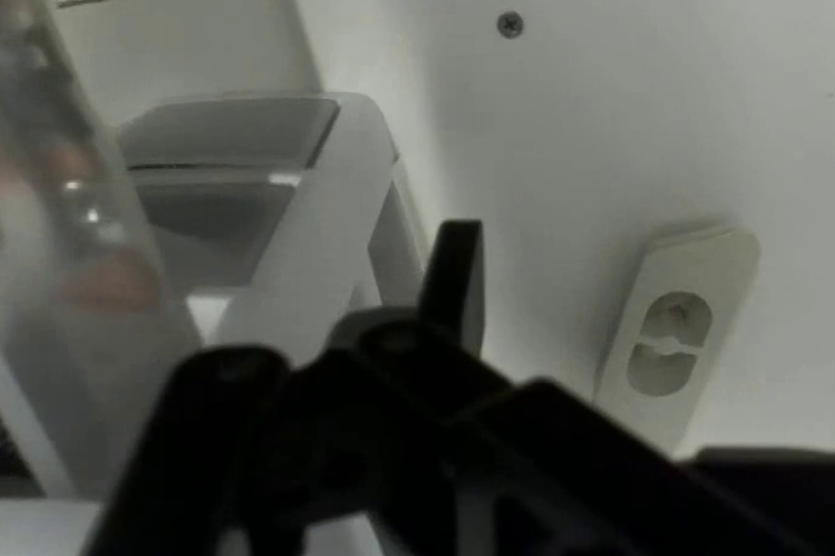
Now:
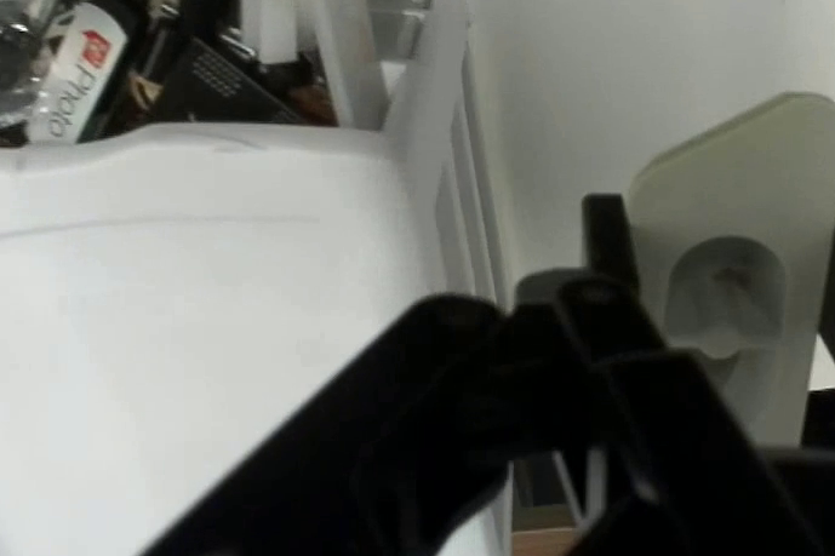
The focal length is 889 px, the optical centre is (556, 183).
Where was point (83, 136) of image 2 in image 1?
out of view
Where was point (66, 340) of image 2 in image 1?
out of view
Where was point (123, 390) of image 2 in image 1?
out of view
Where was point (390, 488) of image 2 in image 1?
on the gripper
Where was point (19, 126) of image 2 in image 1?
out of view
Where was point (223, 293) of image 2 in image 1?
out of view
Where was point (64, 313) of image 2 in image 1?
out of view
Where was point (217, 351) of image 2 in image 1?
out of view
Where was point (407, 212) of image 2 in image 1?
out of view
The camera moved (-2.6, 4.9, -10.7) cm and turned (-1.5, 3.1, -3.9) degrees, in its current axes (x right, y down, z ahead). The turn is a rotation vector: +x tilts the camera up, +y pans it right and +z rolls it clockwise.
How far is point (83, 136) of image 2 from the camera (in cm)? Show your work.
Match in image 1: out of view, so can't triangulate
Estimated depth ≈ 25.8 cm
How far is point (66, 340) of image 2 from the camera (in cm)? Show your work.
Match in image 1: out of view, so can't triangulate
Estimated depth ≈ 24.6 cm
